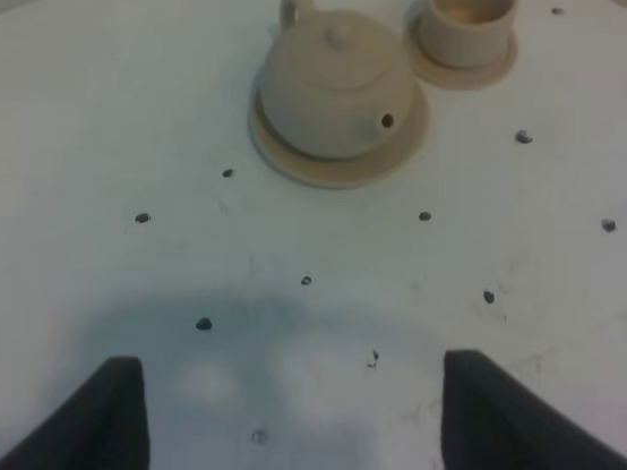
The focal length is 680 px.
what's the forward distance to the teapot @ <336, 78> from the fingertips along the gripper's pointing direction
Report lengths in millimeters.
253 millimeters
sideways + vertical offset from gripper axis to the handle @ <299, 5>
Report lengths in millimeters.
14 millimeters right; 25 millimeters up
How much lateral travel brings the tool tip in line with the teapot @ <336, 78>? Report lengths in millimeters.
32 millimeters right
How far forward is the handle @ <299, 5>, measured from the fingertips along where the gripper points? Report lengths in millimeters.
310 millimeters
